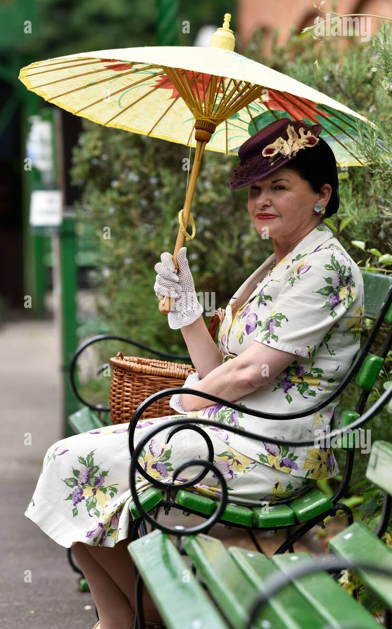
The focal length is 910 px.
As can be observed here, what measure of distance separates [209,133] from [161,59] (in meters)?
0.48

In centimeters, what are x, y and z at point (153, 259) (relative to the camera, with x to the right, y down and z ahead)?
(-26, -33, 545)

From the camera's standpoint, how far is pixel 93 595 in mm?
2879

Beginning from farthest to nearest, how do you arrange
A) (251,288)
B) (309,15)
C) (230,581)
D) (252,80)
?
1. (309,15)
2. (251,288)
3. (252,80)
4. (230,581)

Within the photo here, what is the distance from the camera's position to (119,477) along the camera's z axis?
2806mm

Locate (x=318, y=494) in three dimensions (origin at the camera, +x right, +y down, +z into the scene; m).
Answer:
(0.39, 0.57, 2.87)

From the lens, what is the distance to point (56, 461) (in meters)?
2.80

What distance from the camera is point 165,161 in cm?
551

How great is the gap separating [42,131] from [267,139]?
3985 mm

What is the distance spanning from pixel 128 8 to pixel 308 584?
834 inches

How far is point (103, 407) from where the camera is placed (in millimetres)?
3710

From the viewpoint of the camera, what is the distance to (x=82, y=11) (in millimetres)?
21557

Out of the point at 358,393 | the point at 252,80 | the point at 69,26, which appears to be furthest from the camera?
the point at 69,26

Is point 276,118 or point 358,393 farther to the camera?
point 358,393

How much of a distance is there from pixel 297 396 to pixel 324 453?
203 millimetres

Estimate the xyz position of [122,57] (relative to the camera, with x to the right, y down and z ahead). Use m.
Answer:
(-0.22, -0.77, 2.73)

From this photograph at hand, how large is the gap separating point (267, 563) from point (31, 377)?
7.67 metres

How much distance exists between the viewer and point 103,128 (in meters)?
5.65

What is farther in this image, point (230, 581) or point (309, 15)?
point (309, 15)

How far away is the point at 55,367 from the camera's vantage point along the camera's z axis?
10.4 metres

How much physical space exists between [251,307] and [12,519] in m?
2.70

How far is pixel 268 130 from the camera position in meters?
2.92

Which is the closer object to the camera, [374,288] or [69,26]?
[374,288]
